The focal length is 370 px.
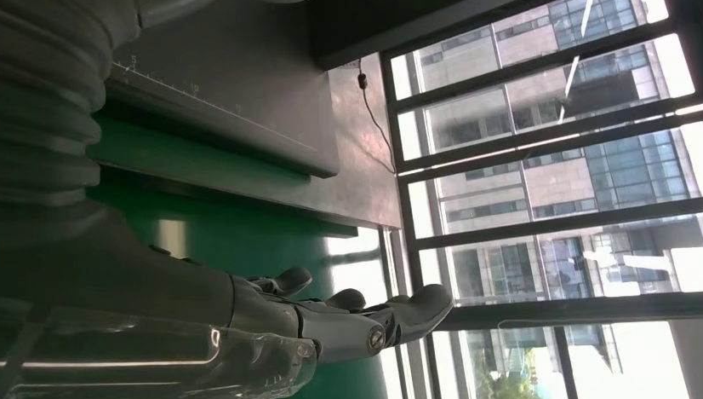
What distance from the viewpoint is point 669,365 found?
2.084 metres

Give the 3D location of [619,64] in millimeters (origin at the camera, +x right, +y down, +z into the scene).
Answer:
(1774, -894, 2423)

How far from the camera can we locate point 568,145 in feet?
8.185

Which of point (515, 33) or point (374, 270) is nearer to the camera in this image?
point (374, 270)

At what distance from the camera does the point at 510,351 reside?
2497 mm

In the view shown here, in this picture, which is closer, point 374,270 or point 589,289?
point 374,270

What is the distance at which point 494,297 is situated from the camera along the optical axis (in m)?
2.586

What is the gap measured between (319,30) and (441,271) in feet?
8.397

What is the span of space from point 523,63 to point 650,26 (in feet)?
2.451

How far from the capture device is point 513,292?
8.296ft

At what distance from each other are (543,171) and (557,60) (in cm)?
81.1

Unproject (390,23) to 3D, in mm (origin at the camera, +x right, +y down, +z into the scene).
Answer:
(46, -207, 432)

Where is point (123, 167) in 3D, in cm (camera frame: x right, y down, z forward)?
(-15.7, -2.2, 25.0)

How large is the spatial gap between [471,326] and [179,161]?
8.870 feet

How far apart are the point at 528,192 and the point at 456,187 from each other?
1.664ft

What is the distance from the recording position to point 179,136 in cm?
29.5

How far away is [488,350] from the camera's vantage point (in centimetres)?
256.2

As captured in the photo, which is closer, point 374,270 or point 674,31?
point 374,270

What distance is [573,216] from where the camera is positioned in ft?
7.932

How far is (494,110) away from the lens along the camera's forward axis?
2.786 m

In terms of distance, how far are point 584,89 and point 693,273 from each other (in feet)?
4.264
